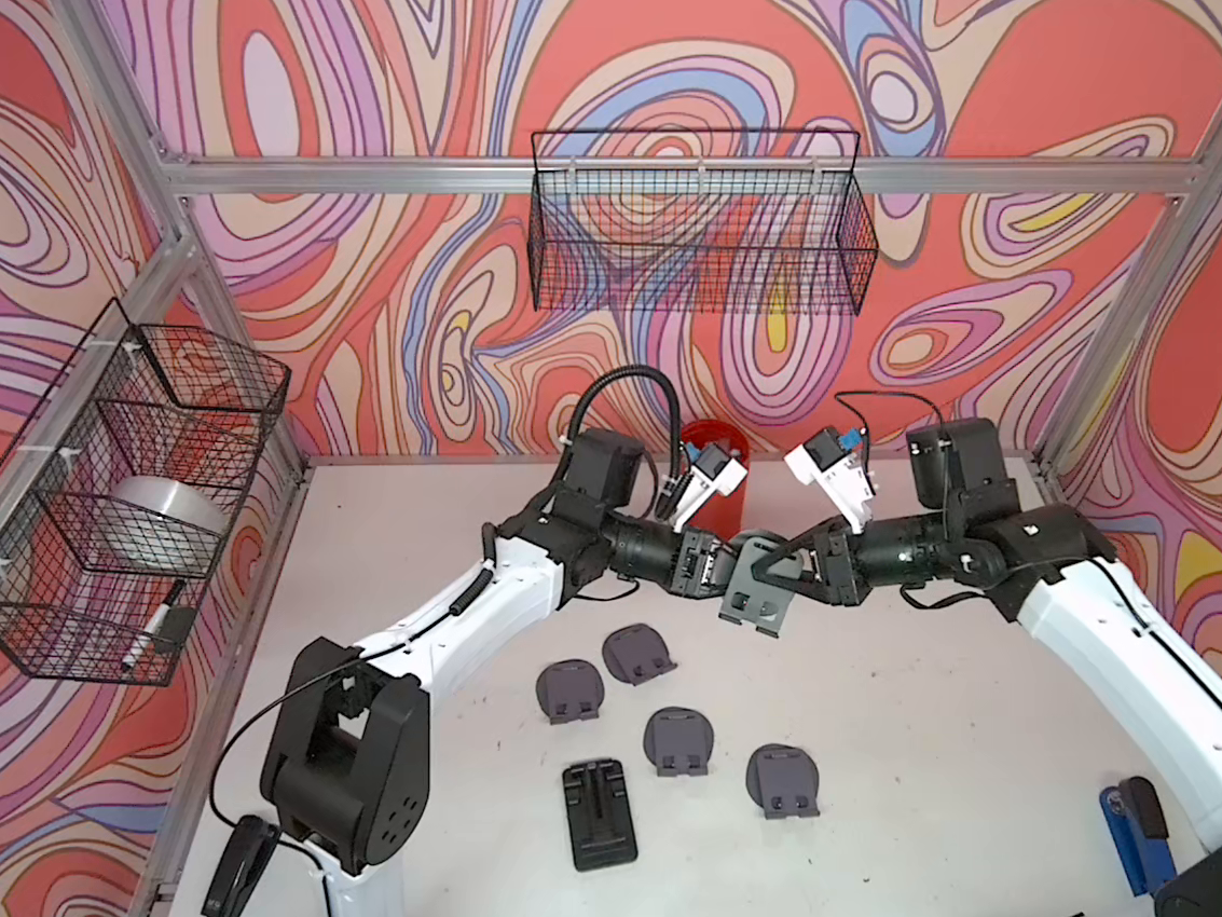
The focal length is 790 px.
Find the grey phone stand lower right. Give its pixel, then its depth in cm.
(782, 781), 89.4 cm
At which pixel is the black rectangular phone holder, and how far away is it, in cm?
(600, 816), 85.4 cm
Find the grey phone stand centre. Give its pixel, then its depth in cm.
(678, 742), 92.4 cm
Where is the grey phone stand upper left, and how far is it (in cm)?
(634, 653), 99.8 cm
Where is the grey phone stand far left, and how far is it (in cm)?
(571, 690), 96.9 cm
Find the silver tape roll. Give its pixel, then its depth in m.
(147, 524), 0.708 m
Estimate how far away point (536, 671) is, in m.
0.99
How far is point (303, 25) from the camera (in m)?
0.81
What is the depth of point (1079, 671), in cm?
52.3
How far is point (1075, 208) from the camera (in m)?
0.97
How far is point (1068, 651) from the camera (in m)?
0.53
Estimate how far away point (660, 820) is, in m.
0.88
